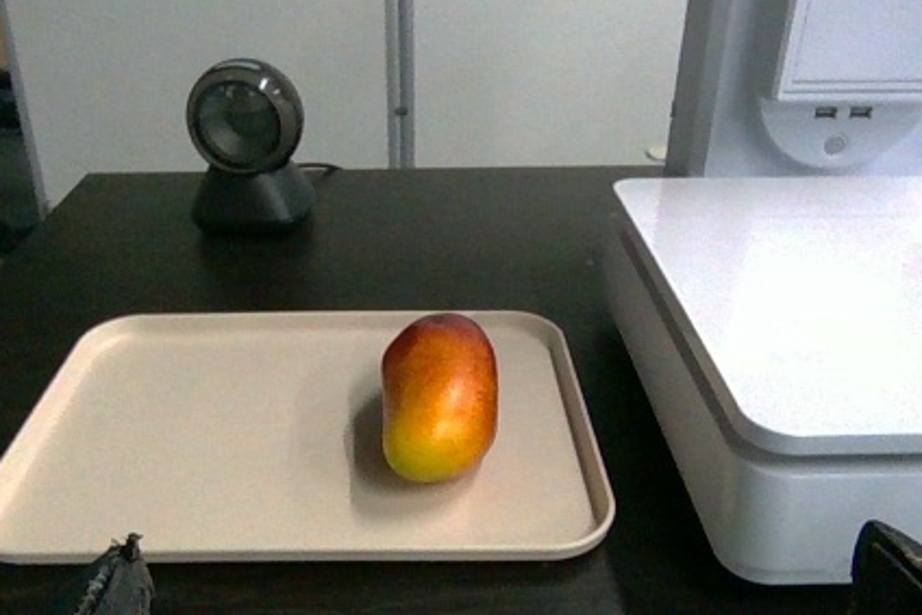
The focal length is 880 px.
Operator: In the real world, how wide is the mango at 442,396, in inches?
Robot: 2.2in.
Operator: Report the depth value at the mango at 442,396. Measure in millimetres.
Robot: 421mm.
